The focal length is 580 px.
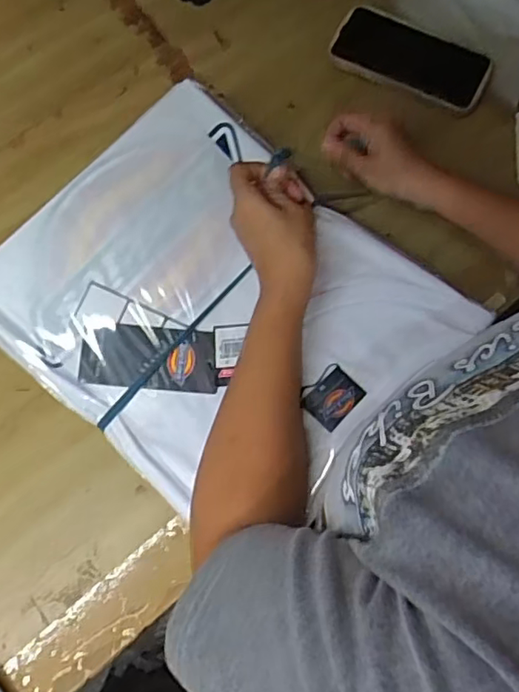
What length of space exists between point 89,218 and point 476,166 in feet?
1.209

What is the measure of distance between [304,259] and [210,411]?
13.6cm

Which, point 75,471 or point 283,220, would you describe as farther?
point 75,471

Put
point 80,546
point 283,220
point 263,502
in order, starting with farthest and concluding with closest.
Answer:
point 80,546 > point 283,220 > point 263,502

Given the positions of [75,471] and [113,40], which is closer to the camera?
[75,471]

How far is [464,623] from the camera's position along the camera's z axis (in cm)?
15.7

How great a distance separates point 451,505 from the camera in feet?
0.676

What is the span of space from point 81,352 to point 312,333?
0.180 meters

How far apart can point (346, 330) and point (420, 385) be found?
0.146 metres

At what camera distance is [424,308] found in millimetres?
431

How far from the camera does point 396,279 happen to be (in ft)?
1.463

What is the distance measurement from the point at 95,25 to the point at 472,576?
643mm

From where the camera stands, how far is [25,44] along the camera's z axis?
0.610 metres

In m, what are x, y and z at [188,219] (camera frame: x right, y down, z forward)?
(-0.058, -0.103, 0.473)

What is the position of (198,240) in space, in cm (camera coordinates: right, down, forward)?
(-5.0, -8.5, 47.0)

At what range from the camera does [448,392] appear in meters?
0.277

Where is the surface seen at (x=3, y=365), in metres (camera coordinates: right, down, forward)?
(-0.218, 0.017, 0.493)

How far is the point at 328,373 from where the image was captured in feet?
1.413

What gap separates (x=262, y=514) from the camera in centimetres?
33.8

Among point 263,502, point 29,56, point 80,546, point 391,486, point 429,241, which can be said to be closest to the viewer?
point 391,486

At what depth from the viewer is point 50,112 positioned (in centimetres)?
58.8

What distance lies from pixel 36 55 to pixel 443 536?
0.624m

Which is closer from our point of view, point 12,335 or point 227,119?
point 12,335
